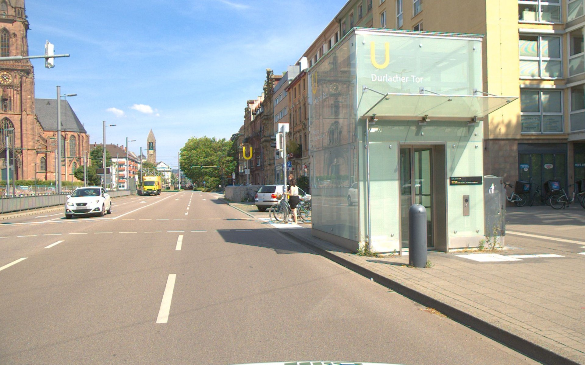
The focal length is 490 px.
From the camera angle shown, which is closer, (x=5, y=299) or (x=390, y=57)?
(x=5, y=299)

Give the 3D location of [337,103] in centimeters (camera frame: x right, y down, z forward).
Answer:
(87, -157, 1068)

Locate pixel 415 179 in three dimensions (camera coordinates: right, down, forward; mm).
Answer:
(2493, -7, 10342)

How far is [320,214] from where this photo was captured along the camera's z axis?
39.8ft

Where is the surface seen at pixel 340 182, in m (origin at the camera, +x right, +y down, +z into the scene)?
(0.94, 0.06, 10.80)

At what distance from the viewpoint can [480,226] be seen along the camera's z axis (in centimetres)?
1019

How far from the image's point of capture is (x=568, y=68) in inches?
1001

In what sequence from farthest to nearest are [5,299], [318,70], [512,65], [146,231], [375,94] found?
1. [512,65]
2. [146,231]
3. [318,70]
4. [375,94]
5. [5,299]

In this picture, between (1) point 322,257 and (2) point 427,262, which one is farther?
(1) point 322,257

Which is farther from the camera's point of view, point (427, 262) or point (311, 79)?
point (311, 79)

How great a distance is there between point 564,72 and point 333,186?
66.2 ft

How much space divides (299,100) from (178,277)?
60.7 meters

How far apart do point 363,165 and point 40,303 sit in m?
5.92

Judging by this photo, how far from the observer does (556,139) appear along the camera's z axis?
2534 cm

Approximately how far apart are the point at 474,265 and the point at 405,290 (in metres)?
1.99

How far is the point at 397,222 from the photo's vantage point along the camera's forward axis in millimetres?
9756

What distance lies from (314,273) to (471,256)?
3216 millimetres

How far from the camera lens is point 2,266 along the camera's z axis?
9087 millimetres

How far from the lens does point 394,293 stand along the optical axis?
670 cm

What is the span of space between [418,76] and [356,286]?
4713 mm

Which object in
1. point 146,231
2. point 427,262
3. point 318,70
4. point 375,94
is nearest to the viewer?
point 427,262

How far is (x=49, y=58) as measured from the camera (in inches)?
668

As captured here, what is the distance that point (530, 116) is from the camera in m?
25.2
